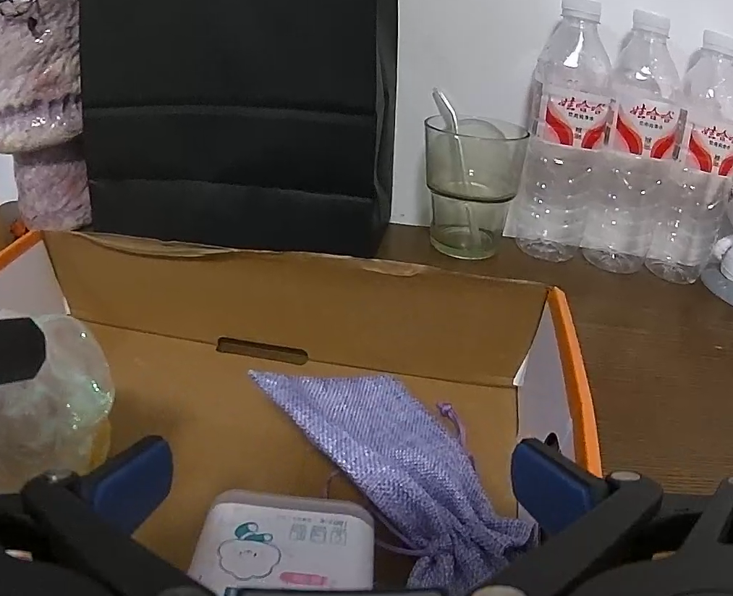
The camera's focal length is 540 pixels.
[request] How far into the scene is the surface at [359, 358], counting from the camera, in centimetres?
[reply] About 31.5 cm.
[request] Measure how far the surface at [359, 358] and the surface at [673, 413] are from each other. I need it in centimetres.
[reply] Looks like 20.1 cm.
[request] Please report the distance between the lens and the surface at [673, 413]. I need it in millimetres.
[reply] 292 mm, roughly.
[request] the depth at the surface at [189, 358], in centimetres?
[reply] I'd say 31.9 cm.
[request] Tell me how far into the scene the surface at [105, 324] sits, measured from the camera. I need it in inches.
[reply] Somewhere near 13.5 in.
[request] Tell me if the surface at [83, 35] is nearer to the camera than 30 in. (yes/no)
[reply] Yes
